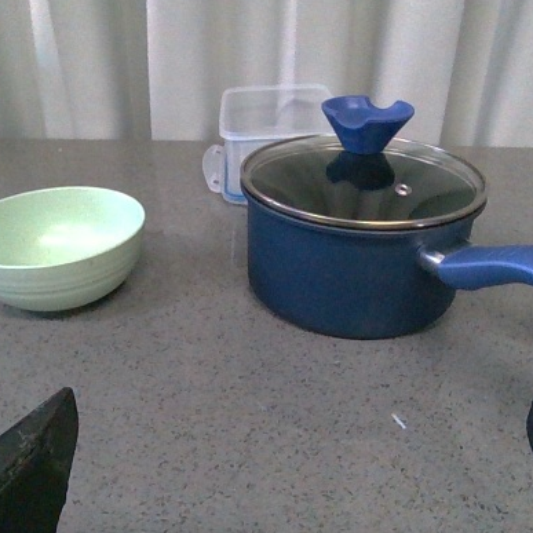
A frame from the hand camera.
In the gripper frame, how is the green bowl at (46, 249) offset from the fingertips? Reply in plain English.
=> In the gripper's own frame, the offset from the fingertips to the green bowl at (46, 249) is 17.2 centimeters left, 13.2 centimeters down and 32.2 centimeters forward.
